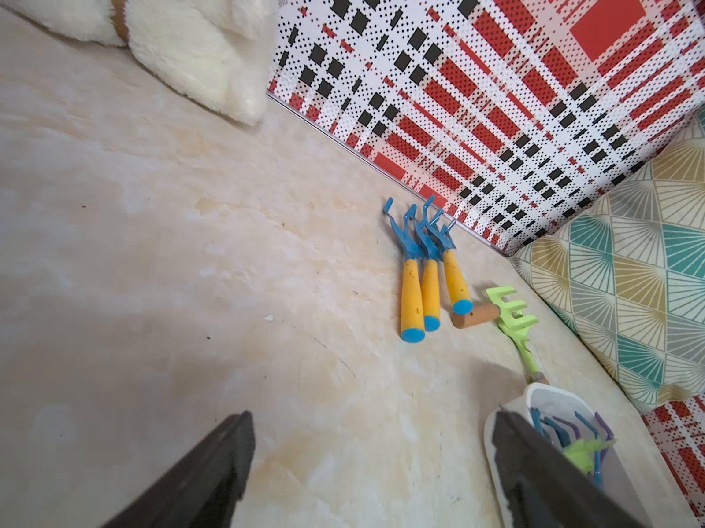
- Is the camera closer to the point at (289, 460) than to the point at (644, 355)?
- Yes.
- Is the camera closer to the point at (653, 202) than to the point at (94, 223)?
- No.
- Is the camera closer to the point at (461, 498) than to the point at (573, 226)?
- Yes.
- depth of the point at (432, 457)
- 25.7 centimeters.
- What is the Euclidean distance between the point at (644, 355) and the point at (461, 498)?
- 52.9 centimeters.
